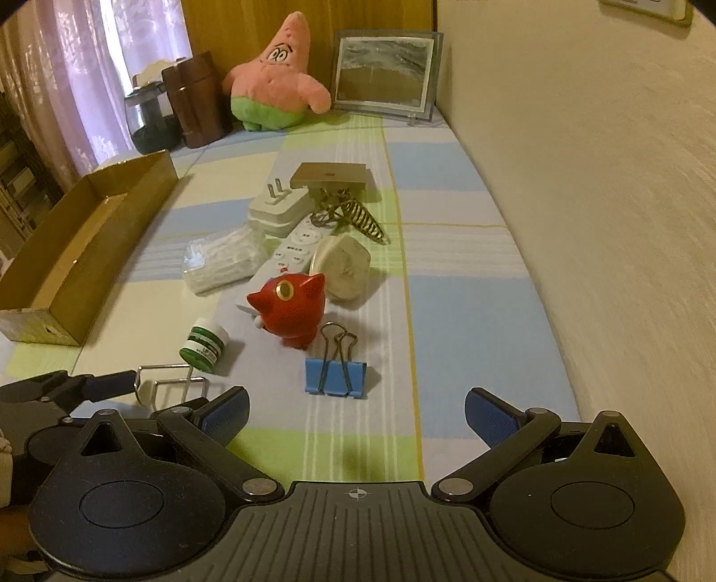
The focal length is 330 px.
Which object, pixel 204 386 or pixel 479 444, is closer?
pixel 479 444

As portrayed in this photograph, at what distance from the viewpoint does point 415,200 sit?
1.206ft

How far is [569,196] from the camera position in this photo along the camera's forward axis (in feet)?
0.676

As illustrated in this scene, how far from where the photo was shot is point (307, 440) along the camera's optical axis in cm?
20.8

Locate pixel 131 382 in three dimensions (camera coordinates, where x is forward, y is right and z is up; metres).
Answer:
(0.209, -0.173, -0.056)

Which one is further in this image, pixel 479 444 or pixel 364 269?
pixel 364 269

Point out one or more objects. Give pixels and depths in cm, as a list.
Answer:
- blue binder clip (335, 378): 22.4 cm

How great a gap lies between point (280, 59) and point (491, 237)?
1.615 ft

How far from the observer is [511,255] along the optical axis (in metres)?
0.301

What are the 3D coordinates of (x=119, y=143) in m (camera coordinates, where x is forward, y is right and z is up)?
(1.323, -1.310, 0.913)

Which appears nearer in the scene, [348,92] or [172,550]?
[172,550]

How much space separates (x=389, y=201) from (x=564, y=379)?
0.866 feet

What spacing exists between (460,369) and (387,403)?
0.193 feet

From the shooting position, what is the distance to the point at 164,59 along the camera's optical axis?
0.898 metres

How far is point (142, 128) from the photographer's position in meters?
0.533

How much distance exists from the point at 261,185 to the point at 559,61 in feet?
1.262

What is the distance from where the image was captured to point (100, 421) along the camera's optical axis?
65mm

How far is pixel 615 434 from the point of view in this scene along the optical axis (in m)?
0.068
